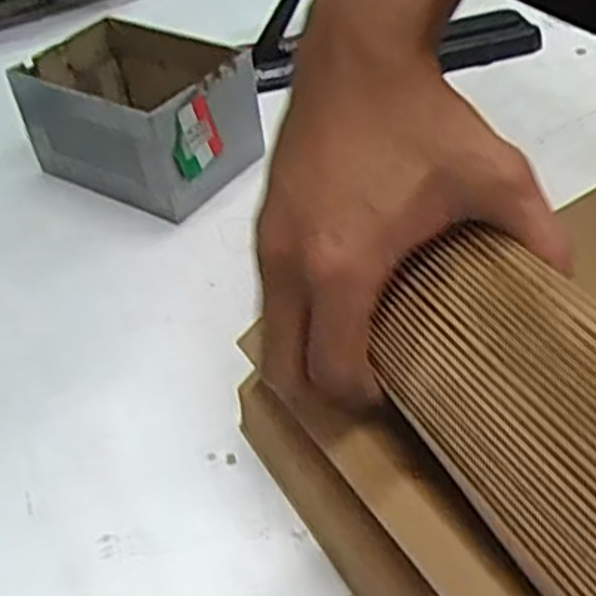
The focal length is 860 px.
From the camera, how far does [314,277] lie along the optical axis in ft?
0.984

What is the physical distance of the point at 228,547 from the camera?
0.398 metres

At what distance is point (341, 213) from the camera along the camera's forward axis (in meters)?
0.290

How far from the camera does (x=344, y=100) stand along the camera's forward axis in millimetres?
298

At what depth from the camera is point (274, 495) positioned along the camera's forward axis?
1.347ft

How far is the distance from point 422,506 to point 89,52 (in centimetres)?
46.0

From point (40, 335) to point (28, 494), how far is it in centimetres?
11.4

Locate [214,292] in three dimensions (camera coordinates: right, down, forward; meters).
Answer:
(-0.049, -0.004, 0.524)

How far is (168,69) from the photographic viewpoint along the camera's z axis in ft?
2.177

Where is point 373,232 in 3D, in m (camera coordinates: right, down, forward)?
(0.026, -0.023, 0.293)

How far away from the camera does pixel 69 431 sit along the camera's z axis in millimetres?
466

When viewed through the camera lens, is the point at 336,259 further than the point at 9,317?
No

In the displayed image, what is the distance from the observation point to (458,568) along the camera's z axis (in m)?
0.297

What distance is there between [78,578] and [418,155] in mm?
243

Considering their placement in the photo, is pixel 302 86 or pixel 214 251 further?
pixel 214 251

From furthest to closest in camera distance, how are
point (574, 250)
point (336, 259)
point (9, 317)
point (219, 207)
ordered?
point (219, 207)
point (9, 317)
point (574, 250)
point (336, 259)

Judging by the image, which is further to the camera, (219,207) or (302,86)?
(219,207)

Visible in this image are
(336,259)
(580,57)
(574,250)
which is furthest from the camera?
(580,57)

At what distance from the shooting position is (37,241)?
57.4cm

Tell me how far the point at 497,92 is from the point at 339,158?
399mm

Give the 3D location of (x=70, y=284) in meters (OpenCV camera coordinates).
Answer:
(-0.138, -0.009, 0.544)

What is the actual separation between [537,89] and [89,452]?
427 mm

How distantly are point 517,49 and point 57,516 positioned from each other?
1.611ft
